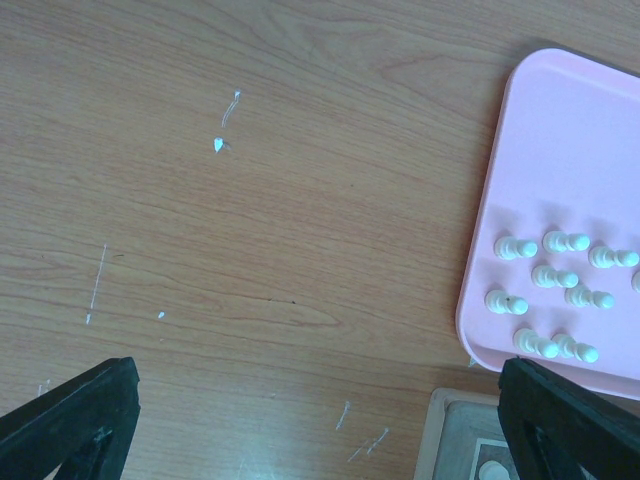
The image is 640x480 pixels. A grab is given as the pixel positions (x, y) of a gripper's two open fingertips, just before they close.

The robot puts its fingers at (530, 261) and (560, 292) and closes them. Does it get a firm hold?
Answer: Yes

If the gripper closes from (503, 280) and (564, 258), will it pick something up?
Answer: No

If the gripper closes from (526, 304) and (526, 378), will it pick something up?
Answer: Yes

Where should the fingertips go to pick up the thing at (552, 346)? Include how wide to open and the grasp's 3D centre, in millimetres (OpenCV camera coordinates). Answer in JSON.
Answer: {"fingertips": [[518, 366], [534, 314]], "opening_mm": 37, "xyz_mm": [142, 67, 262]}

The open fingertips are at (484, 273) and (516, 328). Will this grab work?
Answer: Yes

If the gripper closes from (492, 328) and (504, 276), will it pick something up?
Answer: Yes

